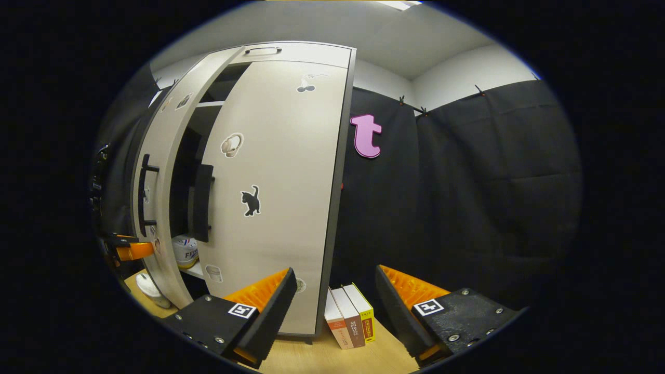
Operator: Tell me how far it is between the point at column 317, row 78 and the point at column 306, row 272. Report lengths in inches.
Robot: 17.2in
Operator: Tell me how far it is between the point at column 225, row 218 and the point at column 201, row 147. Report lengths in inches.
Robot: 12.1in
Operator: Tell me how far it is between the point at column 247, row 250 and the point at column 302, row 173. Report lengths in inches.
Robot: 6.9in
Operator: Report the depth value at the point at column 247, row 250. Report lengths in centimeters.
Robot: 23.7cm
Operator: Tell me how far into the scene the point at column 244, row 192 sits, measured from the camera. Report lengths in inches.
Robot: 9.5in
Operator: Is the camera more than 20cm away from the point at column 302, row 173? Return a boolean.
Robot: true
